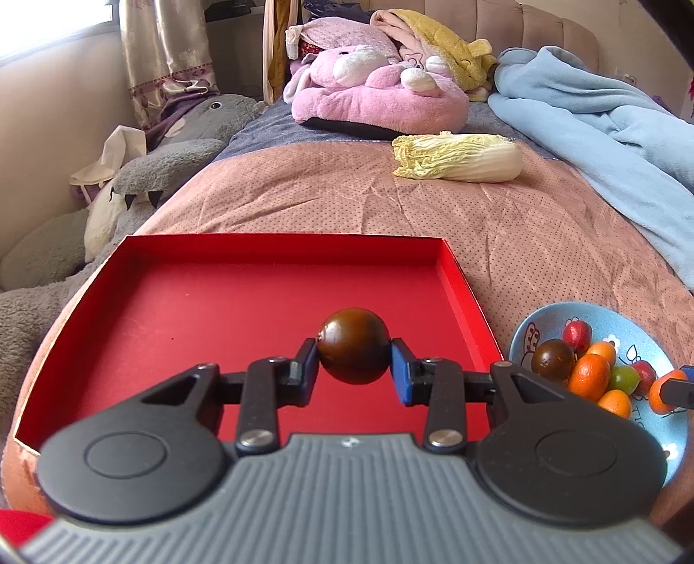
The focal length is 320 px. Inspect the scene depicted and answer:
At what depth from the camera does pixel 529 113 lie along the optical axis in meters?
0.660

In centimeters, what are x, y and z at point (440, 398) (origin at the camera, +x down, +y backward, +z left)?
(3.6, -8.1, -2.4)

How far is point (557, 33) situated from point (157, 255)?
7.703ft

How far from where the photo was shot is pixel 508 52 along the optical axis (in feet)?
3.399

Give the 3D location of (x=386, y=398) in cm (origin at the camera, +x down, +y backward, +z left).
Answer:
(9.0, -20.8, -2.4)

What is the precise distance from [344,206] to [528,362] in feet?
0.893

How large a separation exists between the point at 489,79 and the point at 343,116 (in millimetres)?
898

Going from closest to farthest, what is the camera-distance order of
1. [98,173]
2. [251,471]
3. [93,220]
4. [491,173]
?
[251,471] < [491,173] < [93,220] < [98,173]

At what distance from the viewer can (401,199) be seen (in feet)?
1.373

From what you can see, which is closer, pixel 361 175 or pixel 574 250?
pixel 574 250

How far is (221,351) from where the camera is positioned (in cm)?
22.6

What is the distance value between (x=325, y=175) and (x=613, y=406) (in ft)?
1.479

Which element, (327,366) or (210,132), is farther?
(210,132)

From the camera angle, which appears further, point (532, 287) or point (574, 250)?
point (574, 250)

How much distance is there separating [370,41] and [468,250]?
106.8 cm

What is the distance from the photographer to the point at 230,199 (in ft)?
1.283

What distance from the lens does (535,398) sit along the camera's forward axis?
7.9 cm

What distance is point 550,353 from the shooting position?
20.9cm

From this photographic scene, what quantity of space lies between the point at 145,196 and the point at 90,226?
0.252m

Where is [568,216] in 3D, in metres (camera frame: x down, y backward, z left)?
(-0.072, -0.384, -0.310)

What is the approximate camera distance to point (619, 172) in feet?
1.306

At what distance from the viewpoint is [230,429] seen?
175mm

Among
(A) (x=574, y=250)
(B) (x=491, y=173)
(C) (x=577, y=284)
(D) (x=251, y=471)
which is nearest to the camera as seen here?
(D) (x=251, y=471)
